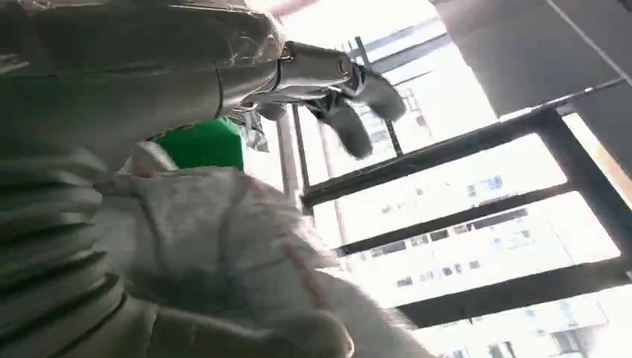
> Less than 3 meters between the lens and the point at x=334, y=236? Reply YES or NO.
YES.
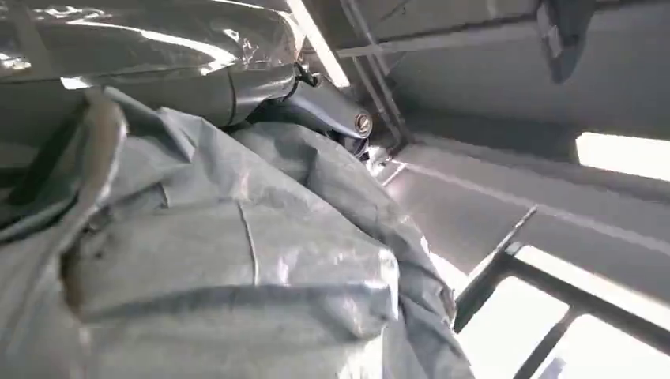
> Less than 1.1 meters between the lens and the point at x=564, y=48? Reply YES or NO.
YES.
